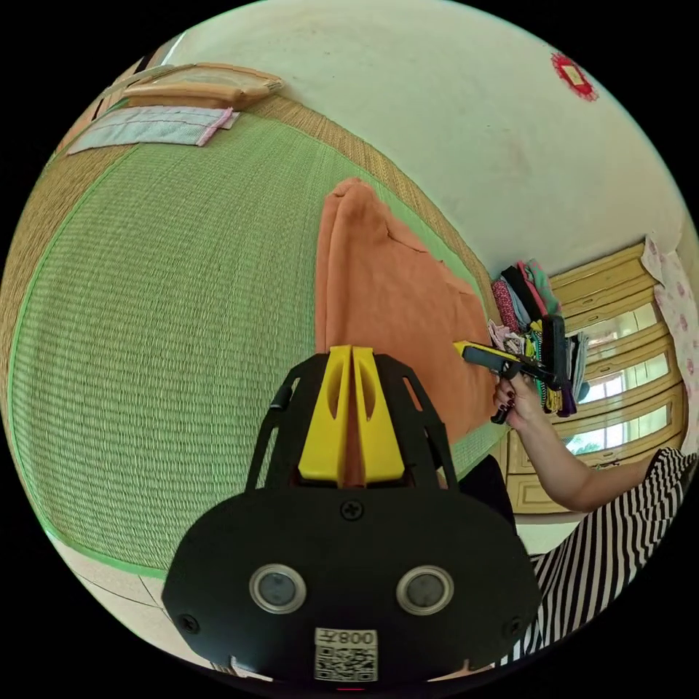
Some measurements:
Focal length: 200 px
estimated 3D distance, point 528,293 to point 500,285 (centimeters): 22
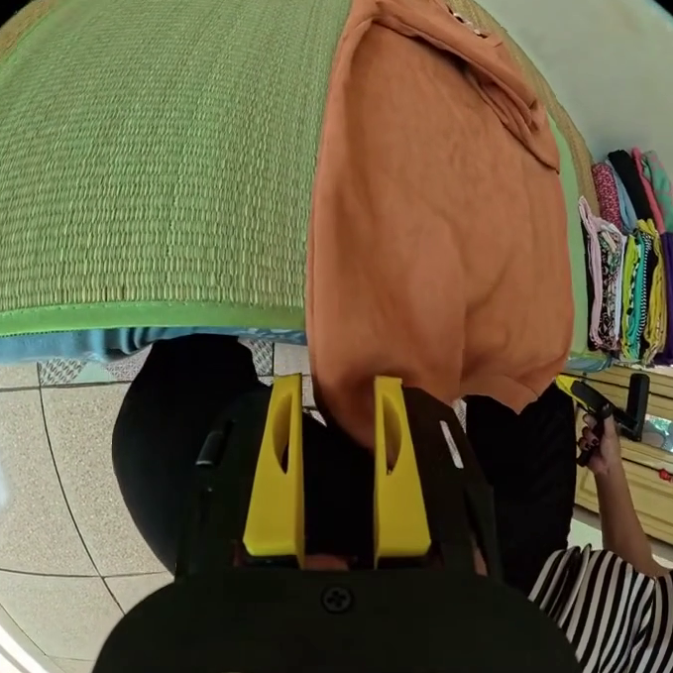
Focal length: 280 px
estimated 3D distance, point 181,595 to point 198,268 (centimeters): 20
